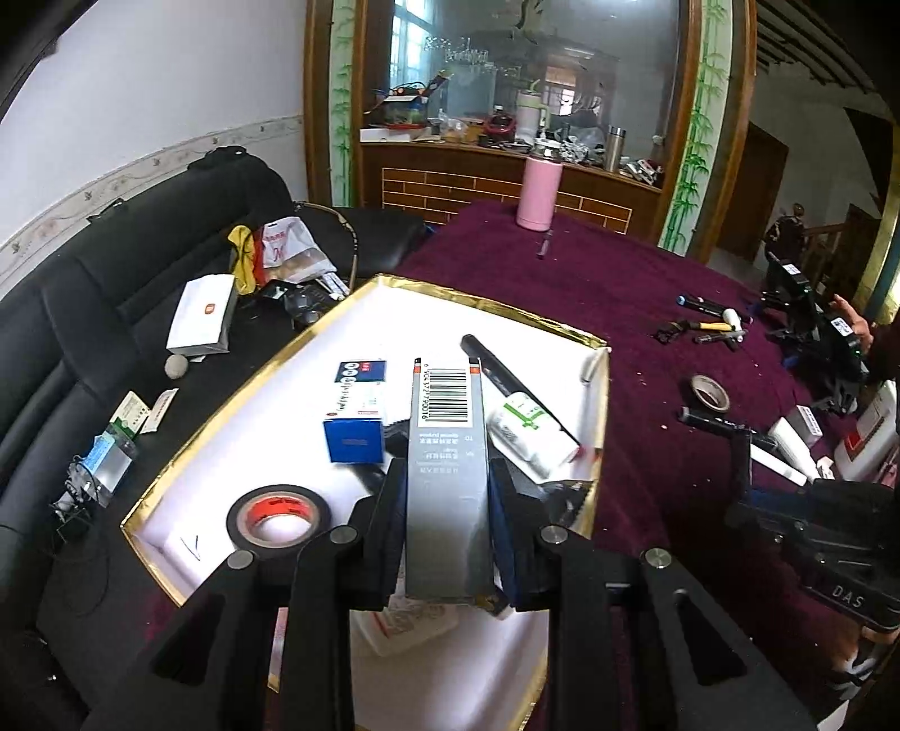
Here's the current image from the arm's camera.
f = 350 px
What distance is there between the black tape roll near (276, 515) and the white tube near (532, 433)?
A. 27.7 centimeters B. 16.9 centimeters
B.
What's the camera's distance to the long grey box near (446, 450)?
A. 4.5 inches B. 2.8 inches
A.
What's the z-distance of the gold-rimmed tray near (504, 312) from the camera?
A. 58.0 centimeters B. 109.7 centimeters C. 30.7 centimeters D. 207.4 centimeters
C.
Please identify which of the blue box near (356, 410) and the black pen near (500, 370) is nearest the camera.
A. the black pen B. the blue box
B.
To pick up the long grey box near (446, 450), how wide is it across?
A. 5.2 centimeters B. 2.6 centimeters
B.
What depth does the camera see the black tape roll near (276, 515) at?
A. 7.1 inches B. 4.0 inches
A.
